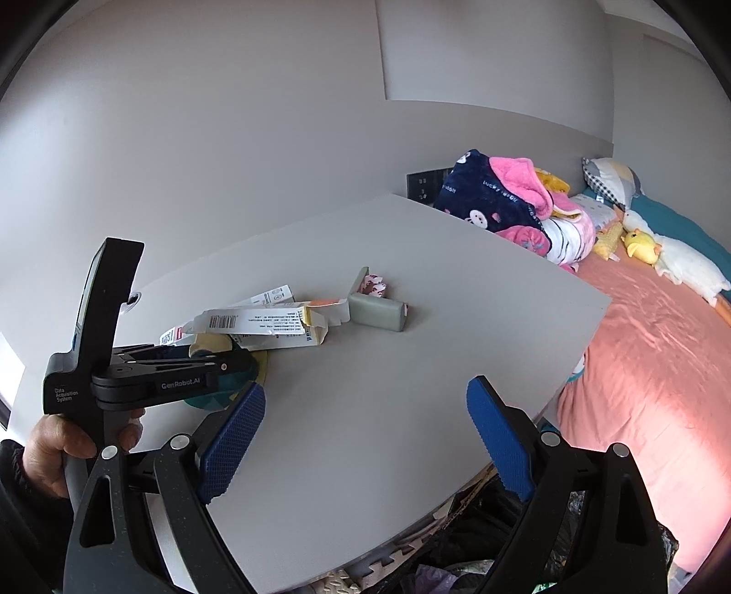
Of the spot at pixel (313, 104) and the spot at pixel (494, 144), is the latter farther from the camera?

yep

Of the spot at pixel (326, 463) and the spot at pixel (214, 123), is the latter farther from the camera?

yep

Of the spot at pixel (253, 276) and the spot at pixel (538, 188), is the latter farther from the camera?

yep

What depth would a depth sensor at the camera report for the spot at pixel (471, 335)? Answer in metres. Answer in a sentence.

The camera depth at the spot at pixel (471, 335) is 0.254 metres.

